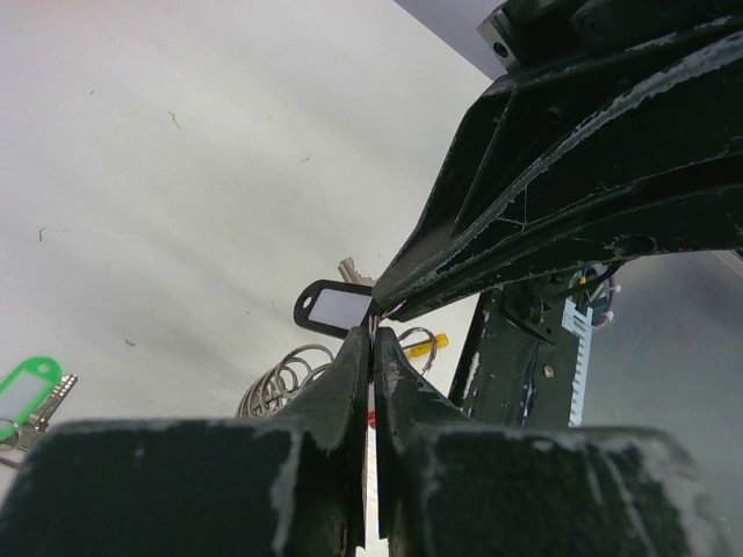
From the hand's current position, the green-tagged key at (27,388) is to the left.
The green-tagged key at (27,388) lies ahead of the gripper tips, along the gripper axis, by 32 mm.
